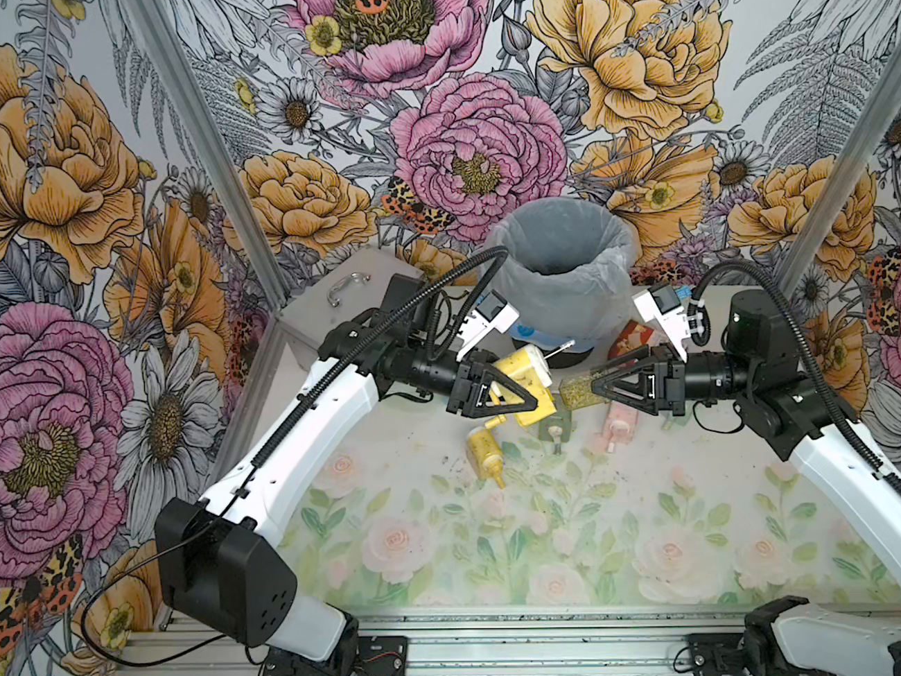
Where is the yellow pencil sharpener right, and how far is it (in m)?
(486, 455), 0.883 m
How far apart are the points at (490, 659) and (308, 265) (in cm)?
90.3
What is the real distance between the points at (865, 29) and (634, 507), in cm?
87.1
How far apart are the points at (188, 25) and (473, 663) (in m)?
1.079
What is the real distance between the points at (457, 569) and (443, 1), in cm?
89.1
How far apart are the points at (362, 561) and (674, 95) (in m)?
0.951
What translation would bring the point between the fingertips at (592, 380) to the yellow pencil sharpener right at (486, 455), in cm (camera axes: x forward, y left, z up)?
24.0, 14.1, -14.3
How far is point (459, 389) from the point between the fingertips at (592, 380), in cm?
16.3
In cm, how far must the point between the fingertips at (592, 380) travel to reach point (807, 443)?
23.6
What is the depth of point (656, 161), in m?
1.027
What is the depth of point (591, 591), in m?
0.826
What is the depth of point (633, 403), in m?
0.604
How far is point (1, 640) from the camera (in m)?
0.586
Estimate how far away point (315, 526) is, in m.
0.886
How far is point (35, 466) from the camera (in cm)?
62.8
